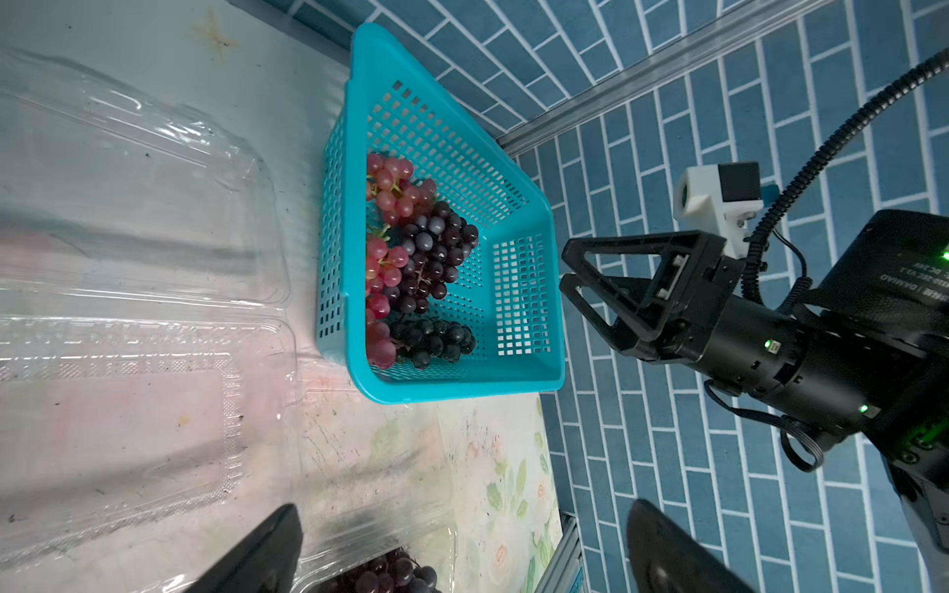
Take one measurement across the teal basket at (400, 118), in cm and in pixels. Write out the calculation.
Physical size ≈ 26.3 cm
Edges: (421, 66), (444, 399)
Size in pixels = √((444 − 421)² + (399 − 66)²) = 334 px
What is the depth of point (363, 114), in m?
0.23
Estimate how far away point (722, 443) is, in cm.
53.1
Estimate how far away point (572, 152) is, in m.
0.61
